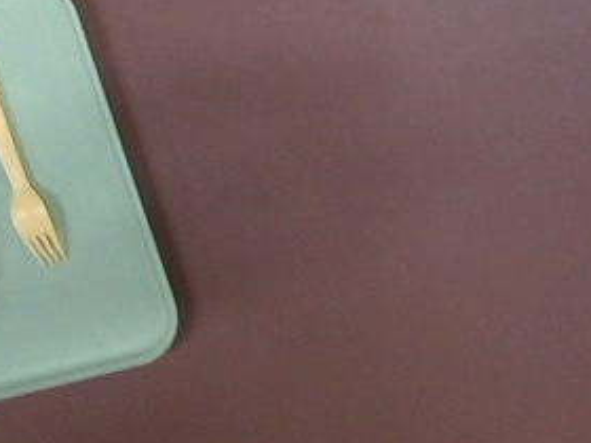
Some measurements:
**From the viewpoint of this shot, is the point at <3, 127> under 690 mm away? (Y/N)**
Y

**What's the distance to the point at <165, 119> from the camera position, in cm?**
52.1 cm

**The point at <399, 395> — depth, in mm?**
559 mm

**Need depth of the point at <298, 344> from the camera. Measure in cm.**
55.4 cm

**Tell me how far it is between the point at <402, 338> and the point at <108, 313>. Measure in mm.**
197 mm

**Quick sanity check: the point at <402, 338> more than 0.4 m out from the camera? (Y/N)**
Y

